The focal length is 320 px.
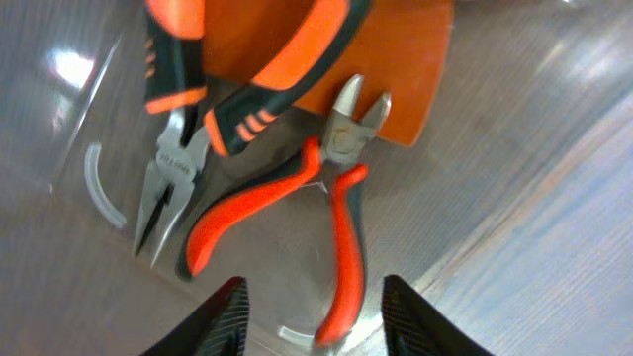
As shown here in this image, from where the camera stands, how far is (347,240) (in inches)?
5.25

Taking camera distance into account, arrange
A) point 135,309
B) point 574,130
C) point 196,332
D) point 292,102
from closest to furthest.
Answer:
point 196,332, point 292,102, point 574,130, point 135,309

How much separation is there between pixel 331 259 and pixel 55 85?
134mm

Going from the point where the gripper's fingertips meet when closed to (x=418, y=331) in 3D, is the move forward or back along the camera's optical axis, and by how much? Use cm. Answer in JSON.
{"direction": "back", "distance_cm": 3.1}

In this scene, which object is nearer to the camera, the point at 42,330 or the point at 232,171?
the point at 232,171

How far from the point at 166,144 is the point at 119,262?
0.08 m

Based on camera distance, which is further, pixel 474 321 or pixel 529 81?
pixel 474 321

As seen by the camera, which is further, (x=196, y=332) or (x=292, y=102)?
(x=292, y=102)

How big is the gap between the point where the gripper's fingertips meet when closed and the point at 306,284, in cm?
5.6

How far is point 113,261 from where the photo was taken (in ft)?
0.51

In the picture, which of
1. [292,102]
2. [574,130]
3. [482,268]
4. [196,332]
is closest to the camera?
[196,332]

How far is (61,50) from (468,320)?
0.21 meters

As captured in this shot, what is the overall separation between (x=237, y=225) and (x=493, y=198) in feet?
0.35

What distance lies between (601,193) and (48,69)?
222mm

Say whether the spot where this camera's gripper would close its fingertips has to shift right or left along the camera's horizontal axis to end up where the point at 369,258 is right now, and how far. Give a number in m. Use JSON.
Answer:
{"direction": "right", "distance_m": 0.024}

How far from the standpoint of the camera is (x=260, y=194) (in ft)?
0.37

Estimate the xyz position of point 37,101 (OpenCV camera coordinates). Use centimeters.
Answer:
(-11.5, -3.2, 13.1)

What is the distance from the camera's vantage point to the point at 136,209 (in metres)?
0.14

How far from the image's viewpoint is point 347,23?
0.08 m

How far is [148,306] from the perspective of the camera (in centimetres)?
16.2

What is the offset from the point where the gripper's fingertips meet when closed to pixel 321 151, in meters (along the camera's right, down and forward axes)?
(0.002, -0.043, 0.019)

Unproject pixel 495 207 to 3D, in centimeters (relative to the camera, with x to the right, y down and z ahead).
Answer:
(7.1, 1.1, 12.9)

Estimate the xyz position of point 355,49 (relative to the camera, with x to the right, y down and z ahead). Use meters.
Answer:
(0.012, -0.042, 0.103)

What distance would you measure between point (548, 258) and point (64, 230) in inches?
8.61

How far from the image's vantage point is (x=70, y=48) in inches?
4.81

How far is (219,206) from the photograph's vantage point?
11.8 centimetres

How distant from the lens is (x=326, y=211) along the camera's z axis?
0.14 m
